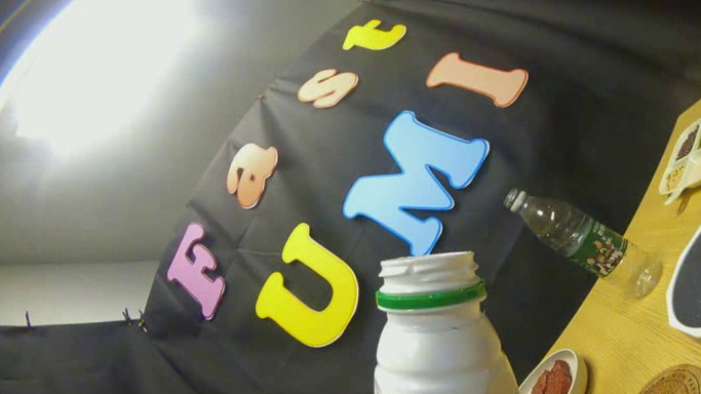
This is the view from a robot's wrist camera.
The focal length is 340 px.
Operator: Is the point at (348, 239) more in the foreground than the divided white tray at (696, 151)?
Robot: No
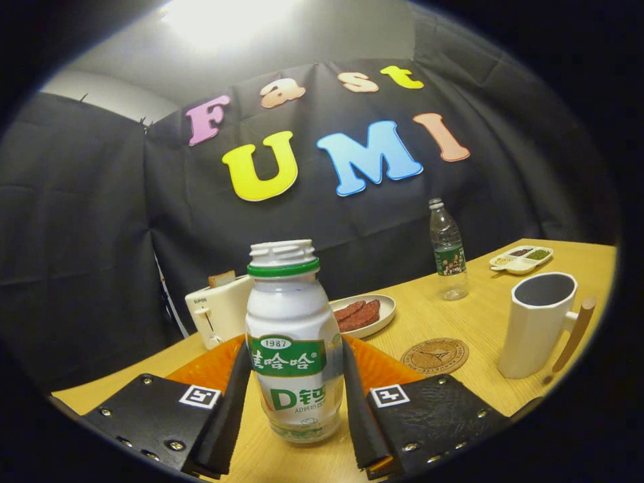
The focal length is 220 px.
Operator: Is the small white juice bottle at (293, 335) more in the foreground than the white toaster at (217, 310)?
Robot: Yes
